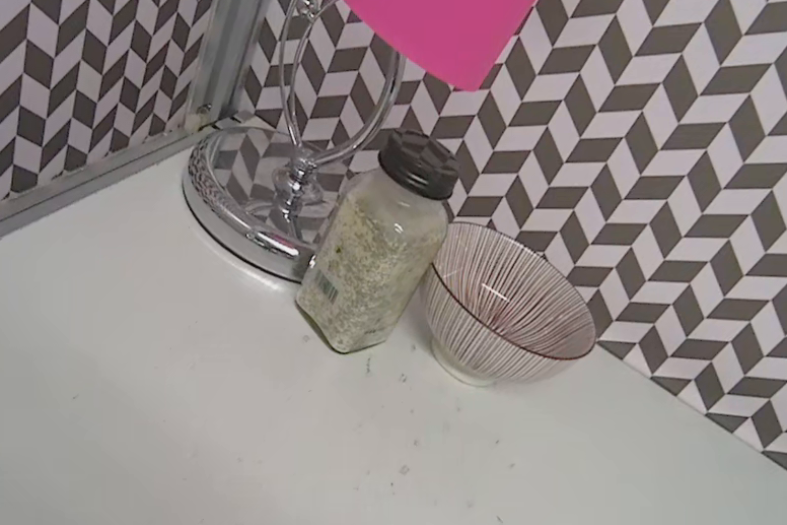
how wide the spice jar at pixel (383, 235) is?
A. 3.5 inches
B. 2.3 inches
B
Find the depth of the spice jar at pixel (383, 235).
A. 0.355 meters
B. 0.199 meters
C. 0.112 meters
A
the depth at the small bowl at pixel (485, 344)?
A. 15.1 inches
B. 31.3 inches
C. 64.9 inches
A
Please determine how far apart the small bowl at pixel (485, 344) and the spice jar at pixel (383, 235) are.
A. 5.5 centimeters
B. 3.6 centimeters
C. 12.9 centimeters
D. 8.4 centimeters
D
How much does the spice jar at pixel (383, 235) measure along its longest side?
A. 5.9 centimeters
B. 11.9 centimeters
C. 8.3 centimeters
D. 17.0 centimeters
B
